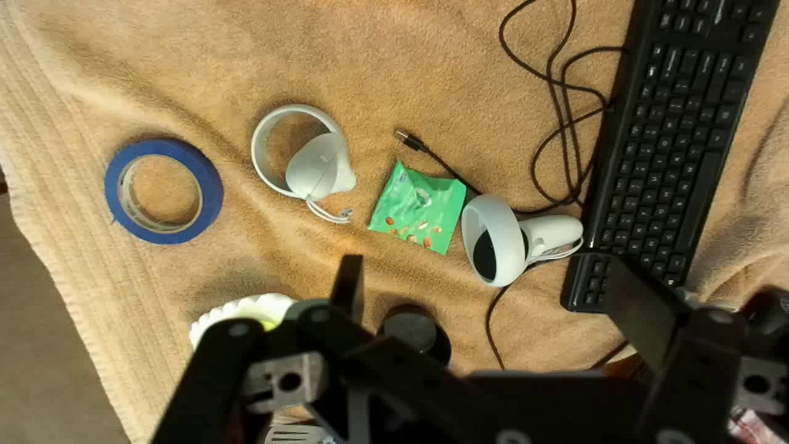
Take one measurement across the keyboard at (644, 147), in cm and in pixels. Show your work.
Physical size ≈ 14.2 cm
Opposite edges: (599, 135), (723, 169)
Size in the image = √((723 − 599)² + (169 − 135)²) = 129 px
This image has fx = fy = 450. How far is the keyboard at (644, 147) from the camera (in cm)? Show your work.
Depth = focal length × physical size ÷ size in the image = 450 × 14.2 ÷ 129 = 49.5 cm
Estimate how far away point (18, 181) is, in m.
0.467
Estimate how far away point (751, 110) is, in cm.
47.7
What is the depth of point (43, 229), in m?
0.485
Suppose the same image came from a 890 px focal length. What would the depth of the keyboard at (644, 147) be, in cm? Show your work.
Depth = focal length × physical size ÷ size in the image = 890 × 14.2 ÷ 129 = 98.0 cm
